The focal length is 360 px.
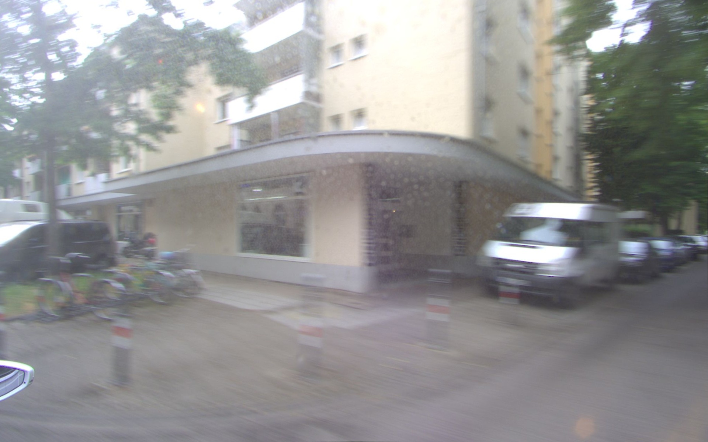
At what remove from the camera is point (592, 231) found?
853 cm

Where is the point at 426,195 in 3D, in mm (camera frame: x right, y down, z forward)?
(2455, -1063, 12366)

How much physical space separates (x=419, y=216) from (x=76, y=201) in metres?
21.5

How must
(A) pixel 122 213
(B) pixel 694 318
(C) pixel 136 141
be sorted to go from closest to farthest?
(B) pixel 694 318, (C) pixel 136 141, (A) pixel 122 213

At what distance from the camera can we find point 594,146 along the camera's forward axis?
1040 inches

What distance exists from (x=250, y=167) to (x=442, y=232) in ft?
21.1

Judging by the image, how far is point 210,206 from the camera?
1278 cm

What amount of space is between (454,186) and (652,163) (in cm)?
2089

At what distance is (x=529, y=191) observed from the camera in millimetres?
13981

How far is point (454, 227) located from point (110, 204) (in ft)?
70.8

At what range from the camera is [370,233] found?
8.63 m

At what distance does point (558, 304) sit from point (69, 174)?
36.0 metres

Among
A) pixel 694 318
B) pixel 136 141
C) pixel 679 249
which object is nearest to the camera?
pixel 694 318

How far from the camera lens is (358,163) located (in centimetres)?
848

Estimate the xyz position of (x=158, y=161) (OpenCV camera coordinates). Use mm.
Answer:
(-10652, -3483, 19674)

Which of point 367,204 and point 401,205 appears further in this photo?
point 401,205

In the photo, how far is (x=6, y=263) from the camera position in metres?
9.37

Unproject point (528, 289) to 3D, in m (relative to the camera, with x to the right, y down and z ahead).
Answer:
(3.73, 1.27, 7.73)

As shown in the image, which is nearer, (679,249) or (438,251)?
(438,251)

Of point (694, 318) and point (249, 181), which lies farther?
point (249, 181)

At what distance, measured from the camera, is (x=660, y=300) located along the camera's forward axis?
923cm

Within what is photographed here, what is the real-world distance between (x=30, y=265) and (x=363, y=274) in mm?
9015

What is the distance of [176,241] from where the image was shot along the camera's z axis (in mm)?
14344
